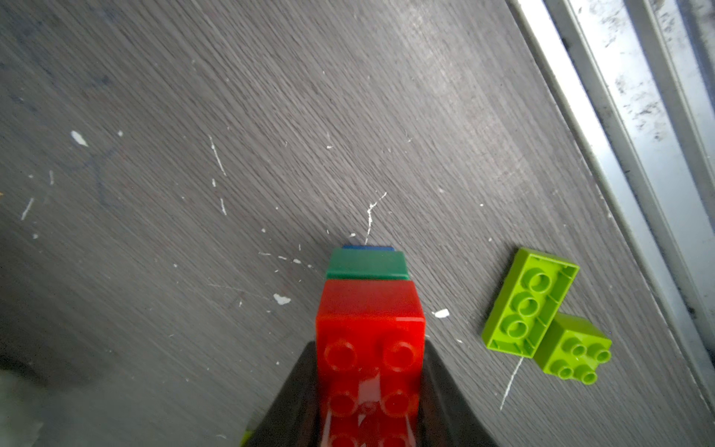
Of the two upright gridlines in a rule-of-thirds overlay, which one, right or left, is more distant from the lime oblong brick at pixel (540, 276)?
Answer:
left
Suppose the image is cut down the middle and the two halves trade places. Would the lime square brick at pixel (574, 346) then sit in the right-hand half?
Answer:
no
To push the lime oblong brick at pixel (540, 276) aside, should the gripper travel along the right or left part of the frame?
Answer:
right
